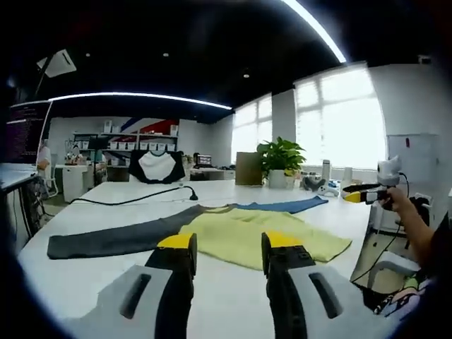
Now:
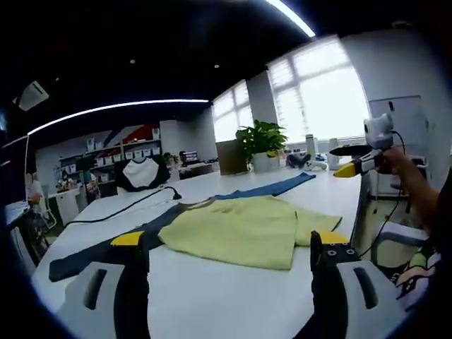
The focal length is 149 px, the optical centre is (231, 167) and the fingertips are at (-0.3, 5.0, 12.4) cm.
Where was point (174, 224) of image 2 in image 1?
[194, 225]
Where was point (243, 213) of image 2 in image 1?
[263, 225]
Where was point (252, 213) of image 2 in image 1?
[272, 226]
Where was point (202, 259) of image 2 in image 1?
[225, 262]
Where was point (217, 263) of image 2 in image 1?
[241, 269]
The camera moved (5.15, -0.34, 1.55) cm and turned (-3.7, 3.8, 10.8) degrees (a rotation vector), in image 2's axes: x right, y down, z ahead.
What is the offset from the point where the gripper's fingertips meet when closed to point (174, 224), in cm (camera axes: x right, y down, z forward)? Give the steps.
Match in image 1: (194, 225)
Lens distortion: too large to triangulate
Depth ≈ 32.0 cm
Right of the camera ≈ -13.8 cm
Down from the camera ≈ 13.8 cm
Offset = (right, down, depth) - fingertips = (-13.8, 13.8, 32.0) - (-0.3, 5.0, 12.4) = (-13.5, 8.8, 19.6) cm
Between the fingers? no
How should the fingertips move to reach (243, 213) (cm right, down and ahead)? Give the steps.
Match in image 1: (263, 225)
Lens distortion: too large to triangulate
Depth ≈ 35.5 cm
Right of the camera ≈ 3.0 cm
Down from the camera ≈ 11.4 cm
Offset = (right, down, depth) - fingertips = (3.0, 11.4, 35.5) - (-0.3, 5.0, 12.4) = (3.3, 6.4, 23.1) cm
Between the fingers? no
